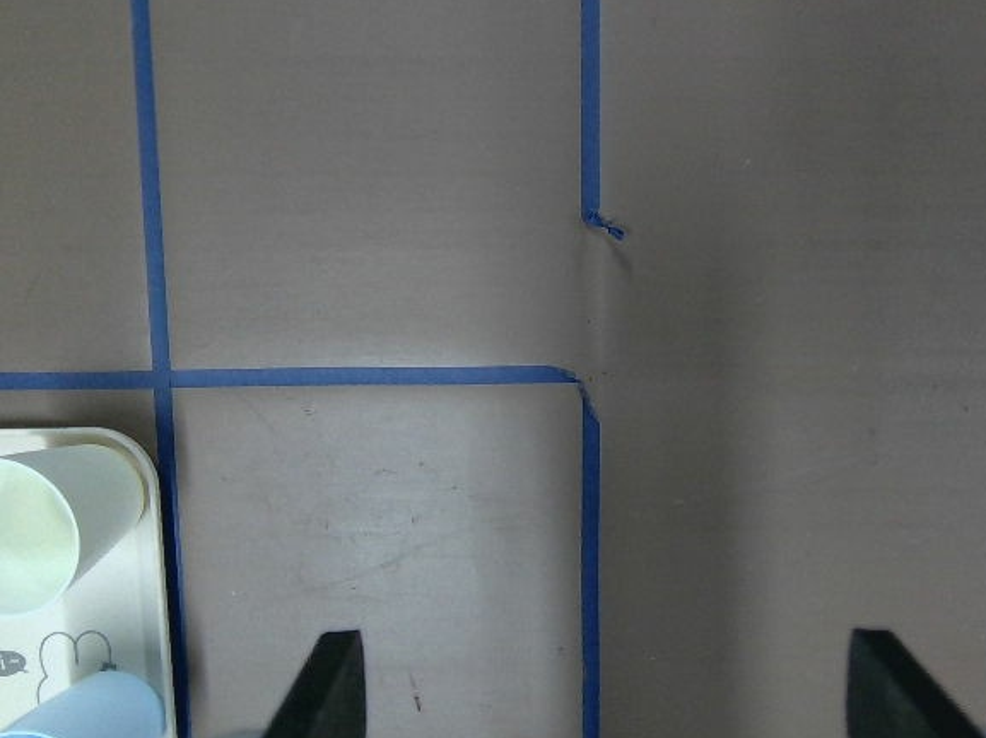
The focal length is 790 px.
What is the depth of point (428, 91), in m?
0.43
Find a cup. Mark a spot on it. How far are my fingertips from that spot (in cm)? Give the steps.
Where the fingertips would meet: pixel (612, 646), depth ≈ 16.0 cm
Cup: pixel (105, 725), depth ≈ 41.1 cm
Ahead = object depth - fingertip depth = 41.1 - 16.0 = 25.1 cm
Right of the fingertips ≈ -24.5 cm
Down from the fingertips ≈ 13.2 cm
Distance = sqrt(ahead^2 + right^2 + down^2) = sqrt(25.1^2 + (-24.5)^2 + 13.2^2) = 37.5 cm
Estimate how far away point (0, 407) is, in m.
0.45
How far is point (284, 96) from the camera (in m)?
0.43
